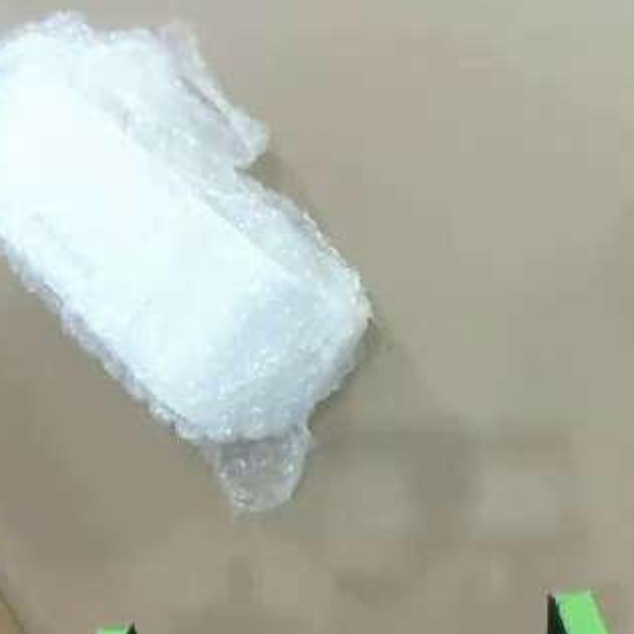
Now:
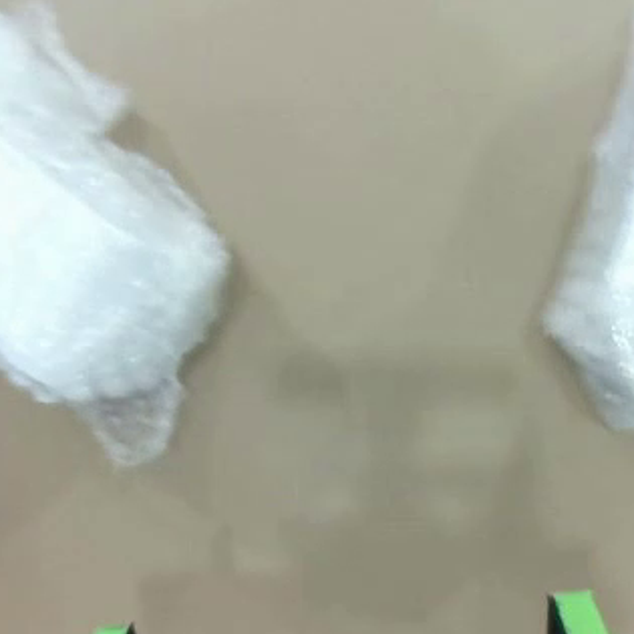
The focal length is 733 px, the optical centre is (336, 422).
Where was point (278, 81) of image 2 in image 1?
[420, 134]
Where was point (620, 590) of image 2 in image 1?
out of view
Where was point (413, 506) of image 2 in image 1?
[531, 571]
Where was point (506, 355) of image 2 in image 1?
[632, 427]
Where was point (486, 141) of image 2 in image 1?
[622, 212]
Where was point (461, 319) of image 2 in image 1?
[592, 387]
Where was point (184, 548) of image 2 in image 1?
[293, 598]
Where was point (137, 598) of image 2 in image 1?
out of view
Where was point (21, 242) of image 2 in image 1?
[175, 270]
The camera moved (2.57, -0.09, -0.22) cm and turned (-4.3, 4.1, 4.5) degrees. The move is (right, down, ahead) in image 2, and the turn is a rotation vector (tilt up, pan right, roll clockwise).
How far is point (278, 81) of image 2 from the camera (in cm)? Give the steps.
Same point in image 1: (420, 134)
Lens distortion: too large to triangulate
Depth: about 25.5 cm
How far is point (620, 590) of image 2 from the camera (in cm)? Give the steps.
Same point in image 1: out of view, so can't triangulate
Depth: about 24.2 cm
